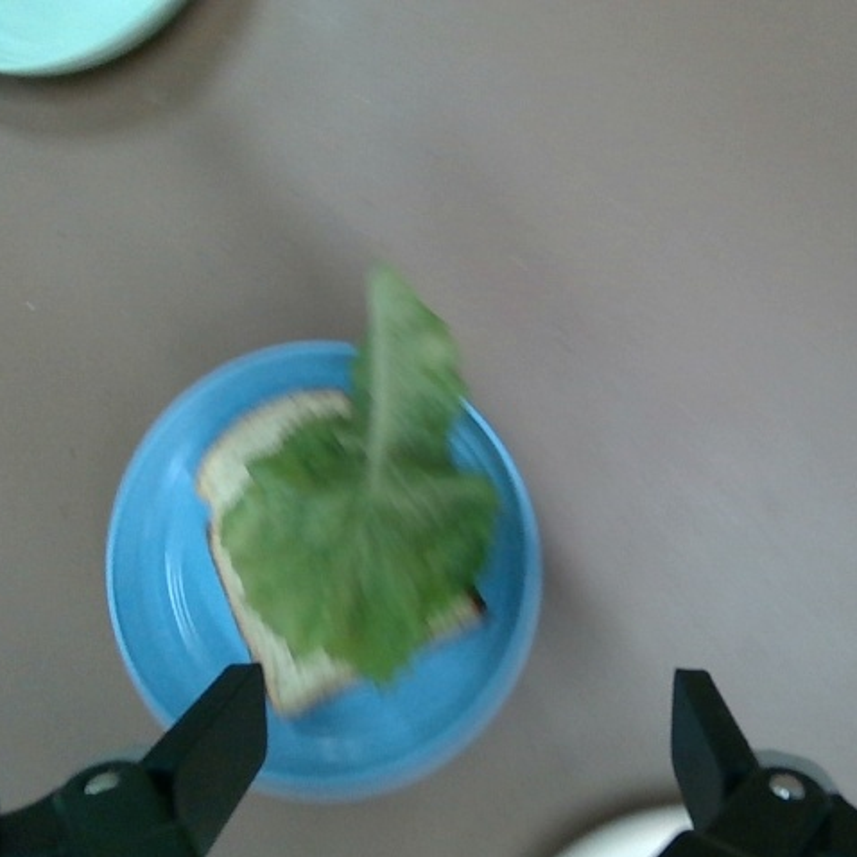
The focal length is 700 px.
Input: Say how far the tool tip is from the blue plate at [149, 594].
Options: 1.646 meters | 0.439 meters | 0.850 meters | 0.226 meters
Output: 0.226 meters
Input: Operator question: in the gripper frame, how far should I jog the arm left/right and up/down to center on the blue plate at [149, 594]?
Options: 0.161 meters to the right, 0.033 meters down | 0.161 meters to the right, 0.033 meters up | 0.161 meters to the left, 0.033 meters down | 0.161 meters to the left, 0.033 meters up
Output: 0.161 meters to the left, 0.033 meters down
